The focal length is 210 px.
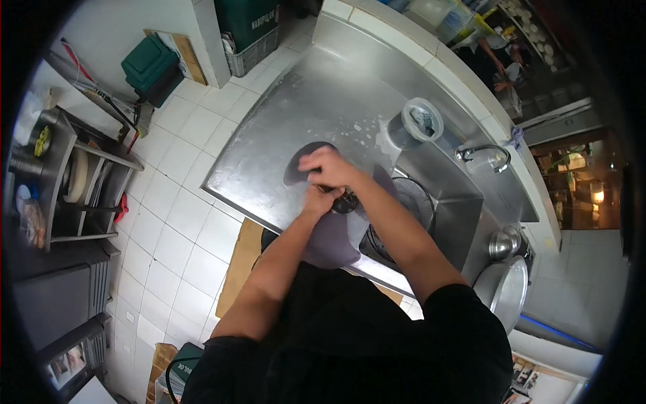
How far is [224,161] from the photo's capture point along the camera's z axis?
53.2 cm

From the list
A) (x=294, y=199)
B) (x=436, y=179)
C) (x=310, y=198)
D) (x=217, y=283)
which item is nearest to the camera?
(x=310, y=198)

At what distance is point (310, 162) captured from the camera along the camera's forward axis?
0.513 metres

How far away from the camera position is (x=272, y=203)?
0.561 metres

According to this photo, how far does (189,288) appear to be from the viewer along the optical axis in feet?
3.786

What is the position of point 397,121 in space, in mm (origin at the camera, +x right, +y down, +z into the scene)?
(275, -325, 641)

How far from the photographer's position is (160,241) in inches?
43.27

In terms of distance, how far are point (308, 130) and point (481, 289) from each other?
95.6 cm

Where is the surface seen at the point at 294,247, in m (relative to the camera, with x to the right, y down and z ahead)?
(-0.050, 0.067, 0.406)

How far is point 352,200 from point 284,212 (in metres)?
0.191

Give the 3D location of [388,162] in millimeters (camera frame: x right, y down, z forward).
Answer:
(225, -169, 640)

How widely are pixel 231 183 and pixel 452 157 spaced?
0.842 m

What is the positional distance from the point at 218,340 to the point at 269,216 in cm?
38.0

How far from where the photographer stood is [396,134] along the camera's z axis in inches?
25.25

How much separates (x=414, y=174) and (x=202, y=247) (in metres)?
1.364

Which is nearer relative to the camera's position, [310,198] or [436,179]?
[310,198]

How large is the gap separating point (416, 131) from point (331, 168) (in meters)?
0.303

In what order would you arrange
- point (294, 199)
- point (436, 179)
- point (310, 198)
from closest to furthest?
point (310, 198) < point (294, 199) < point (436, 179)

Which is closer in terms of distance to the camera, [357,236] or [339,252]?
[339,252]

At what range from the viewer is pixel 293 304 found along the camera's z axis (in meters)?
2.091

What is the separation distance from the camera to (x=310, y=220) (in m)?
0.478

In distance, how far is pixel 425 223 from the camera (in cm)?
102.6
